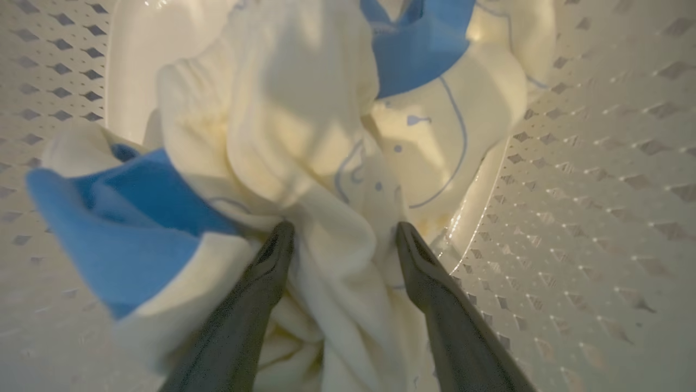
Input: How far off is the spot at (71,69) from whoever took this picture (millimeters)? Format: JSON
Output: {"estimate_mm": 138}
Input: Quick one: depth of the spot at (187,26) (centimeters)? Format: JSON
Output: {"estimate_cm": 14.8}
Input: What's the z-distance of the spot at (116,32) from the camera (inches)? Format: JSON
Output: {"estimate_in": 5.8}
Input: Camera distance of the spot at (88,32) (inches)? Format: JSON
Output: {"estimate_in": 5.4}
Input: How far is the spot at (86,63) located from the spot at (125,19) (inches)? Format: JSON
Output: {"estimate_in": 1.3}
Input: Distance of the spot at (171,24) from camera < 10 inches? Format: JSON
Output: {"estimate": true}
